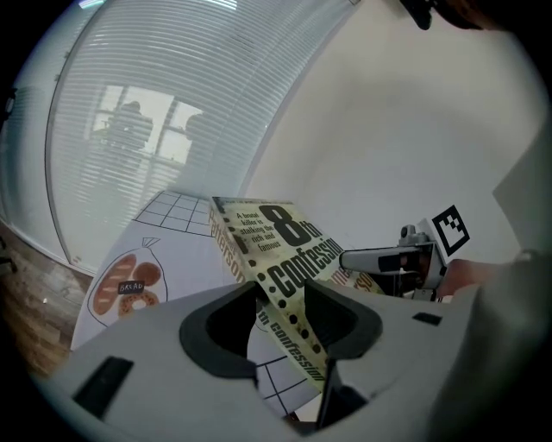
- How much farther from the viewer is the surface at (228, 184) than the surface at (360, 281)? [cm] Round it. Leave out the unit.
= 33
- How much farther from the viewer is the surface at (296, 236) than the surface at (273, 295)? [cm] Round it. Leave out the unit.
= 8
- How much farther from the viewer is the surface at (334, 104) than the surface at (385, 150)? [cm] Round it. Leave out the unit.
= 11
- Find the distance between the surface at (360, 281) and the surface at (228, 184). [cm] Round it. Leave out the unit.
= 51
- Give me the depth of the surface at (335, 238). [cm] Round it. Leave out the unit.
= 45
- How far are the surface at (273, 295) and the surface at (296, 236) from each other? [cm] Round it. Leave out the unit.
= 9
